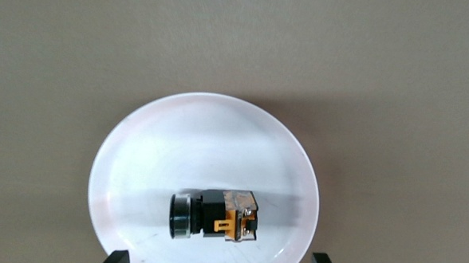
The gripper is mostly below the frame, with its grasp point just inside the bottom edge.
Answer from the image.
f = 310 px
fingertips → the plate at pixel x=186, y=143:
4.6 inches
